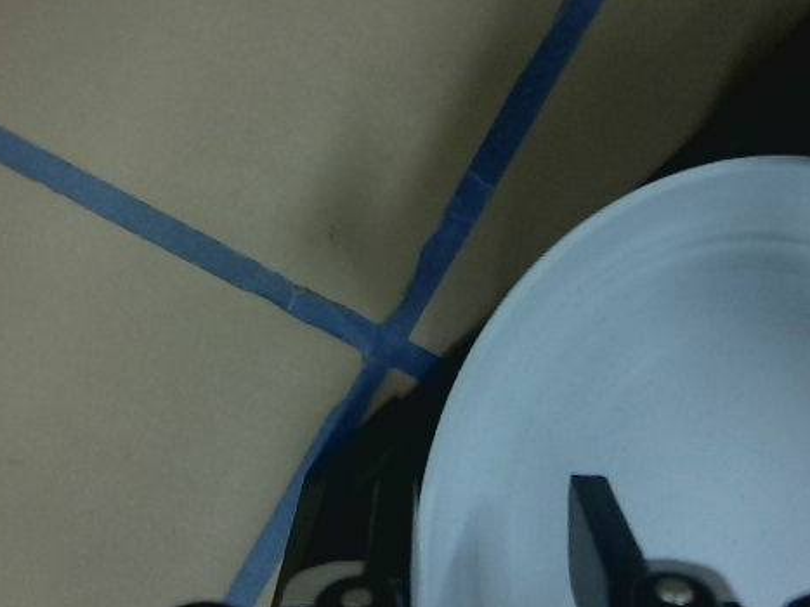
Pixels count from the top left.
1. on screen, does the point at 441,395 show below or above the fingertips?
above
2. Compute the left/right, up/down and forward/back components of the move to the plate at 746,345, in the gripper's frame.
right 6.9 cm, up 2.4 cm and forward 5.1 cm
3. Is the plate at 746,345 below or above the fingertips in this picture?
above
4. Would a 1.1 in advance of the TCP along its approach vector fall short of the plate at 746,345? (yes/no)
yes
